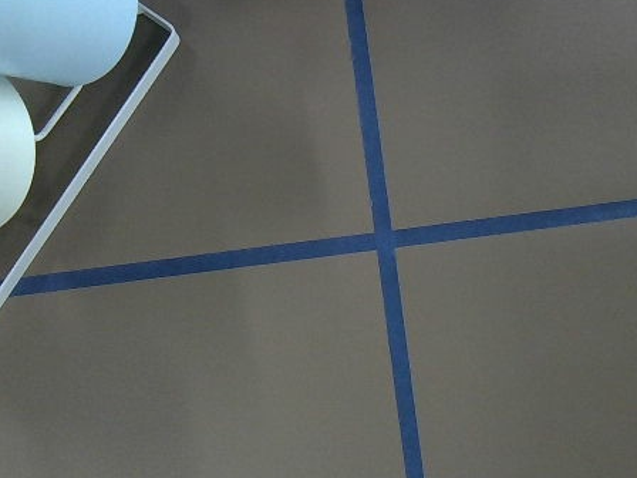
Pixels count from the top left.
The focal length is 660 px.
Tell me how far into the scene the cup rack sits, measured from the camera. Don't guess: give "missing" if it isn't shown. 36.5 centimetres.
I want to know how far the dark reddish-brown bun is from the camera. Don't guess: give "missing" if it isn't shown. missing
